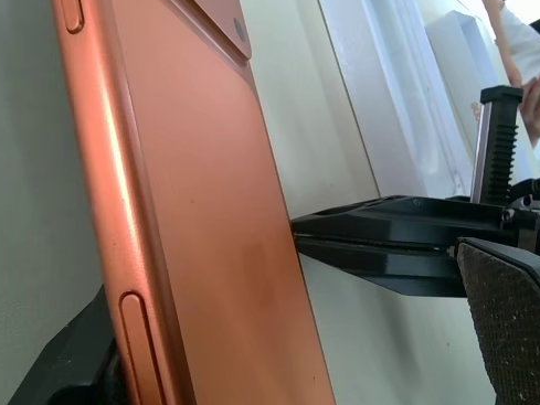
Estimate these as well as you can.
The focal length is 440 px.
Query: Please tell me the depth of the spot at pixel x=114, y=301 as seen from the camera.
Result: about 0.058 m
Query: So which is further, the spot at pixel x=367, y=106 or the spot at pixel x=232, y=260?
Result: the spot at pixel x=367, y=106
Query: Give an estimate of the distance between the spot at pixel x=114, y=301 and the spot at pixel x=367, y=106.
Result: about 0.179 m
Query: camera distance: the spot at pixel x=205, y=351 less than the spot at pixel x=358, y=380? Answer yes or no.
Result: yes
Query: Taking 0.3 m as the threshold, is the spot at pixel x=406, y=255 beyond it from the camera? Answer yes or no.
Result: no
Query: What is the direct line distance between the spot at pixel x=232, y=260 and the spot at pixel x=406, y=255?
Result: about 0.070 m
